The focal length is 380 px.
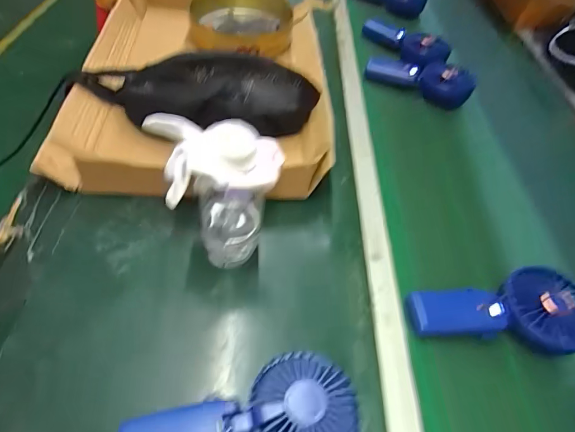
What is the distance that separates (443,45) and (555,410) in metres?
0.590

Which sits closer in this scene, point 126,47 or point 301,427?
point 301,427

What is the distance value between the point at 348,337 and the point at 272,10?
62.5cm

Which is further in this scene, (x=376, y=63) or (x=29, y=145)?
(x=29, y=145)

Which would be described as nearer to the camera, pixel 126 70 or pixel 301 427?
pixel 301 427

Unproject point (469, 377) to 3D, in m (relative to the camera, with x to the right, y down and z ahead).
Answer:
(0.176, 0.158, 0.389)

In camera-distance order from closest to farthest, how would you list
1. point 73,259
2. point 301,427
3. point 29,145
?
point 301,427
point 73,259
point 29,145

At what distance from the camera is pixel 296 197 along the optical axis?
0.475 metres

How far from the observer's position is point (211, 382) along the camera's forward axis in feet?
1.075

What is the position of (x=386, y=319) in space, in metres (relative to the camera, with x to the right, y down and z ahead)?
(0.102, 0.107, 0.404)

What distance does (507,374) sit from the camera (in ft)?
1.258

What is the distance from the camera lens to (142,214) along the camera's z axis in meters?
0.429

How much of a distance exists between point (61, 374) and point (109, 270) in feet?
0.352

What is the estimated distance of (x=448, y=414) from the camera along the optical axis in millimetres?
389

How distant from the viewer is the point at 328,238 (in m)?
0.451

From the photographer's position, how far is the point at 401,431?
1.101 ft

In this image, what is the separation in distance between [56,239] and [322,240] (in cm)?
29.6

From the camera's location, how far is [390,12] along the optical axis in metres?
0.875

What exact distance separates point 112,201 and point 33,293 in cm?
12.7

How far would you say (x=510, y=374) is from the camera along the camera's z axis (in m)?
0.383

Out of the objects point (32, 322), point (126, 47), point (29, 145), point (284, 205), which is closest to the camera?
point (32, 322)

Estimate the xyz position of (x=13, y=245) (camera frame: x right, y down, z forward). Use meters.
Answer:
(-0.294, 0.032, 0.385)

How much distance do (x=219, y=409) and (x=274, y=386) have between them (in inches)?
1.85
